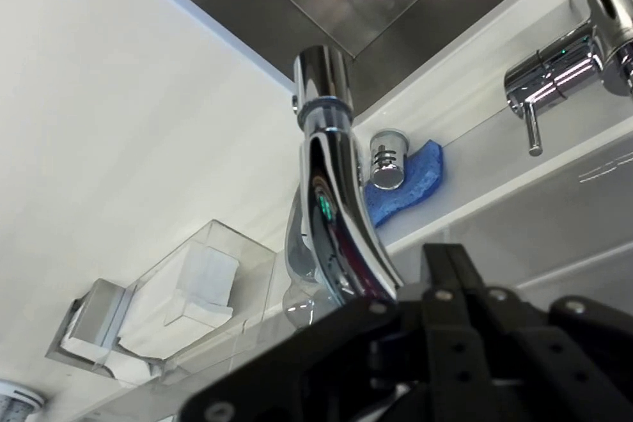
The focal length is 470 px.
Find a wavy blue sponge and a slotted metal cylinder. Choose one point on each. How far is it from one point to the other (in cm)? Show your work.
Wavy blue sponge: at (414, 178), depth ≈ 52.1 cm
Slotted metal cylinder: at (389, 160), depth ≈ 51.9 cm
Difference across the image ≈ 3.5 cm
Depth difference = 52.1 − 51.9 = 0.2 cm
Total distance = √(difference across the image² + depth difference²) = √(3.5² + 0.2²) = 3.5 cm
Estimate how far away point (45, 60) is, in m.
0.49
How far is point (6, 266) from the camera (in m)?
0.83
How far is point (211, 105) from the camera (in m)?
0.53
